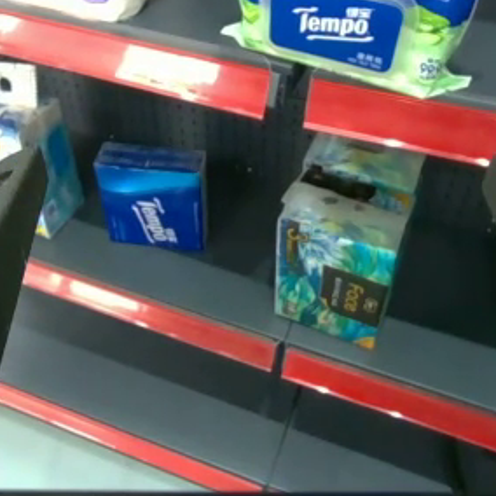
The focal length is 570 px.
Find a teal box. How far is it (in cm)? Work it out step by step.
Position in the image: (337, 233)
Opposite edges: (279, 248), (392, 282)
Span in the image = √((392 − 279)² + (282 − 248)²) = 118 px
Actual span ≈ 13.3 cm
Depth = focal length × actual span ÷ span in the image = 570 × 13.3 ÷ 118 = 64.2 cm
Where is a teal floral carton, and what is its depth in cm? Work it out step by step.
Position in the image: (385, 168)
Opposite edges: (307, 157), (417, 185)
Span in the image = √((417 − 307)² + (185 − 157)²) = 114 px
Actual span ≈ 13.1 cm
Depth = focal length × actual span ÷ span in the image = 570 × 13.1 ÷ 114 = 65.5 cm
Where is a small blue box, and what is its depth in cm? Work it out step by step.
Position in the image: (151, 177)
Opposite edges: (100, 191), (205, 201)
Span in the image = √((205 − 100)² + (201 − 191)²) = 105 px
Actual span ≈ 15.0 cm
Depth = focal length × actual span ÷ span in the image = 570 × 15.0 ÷ 105 = 81.4 cm
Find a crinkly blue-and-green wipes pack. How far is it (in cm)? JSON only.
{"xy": [357, 2], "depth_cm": 39.3}
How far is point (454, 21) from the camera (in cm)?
37.8
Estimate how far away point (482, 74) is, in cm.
44.3
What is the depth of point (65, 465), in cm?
112.8
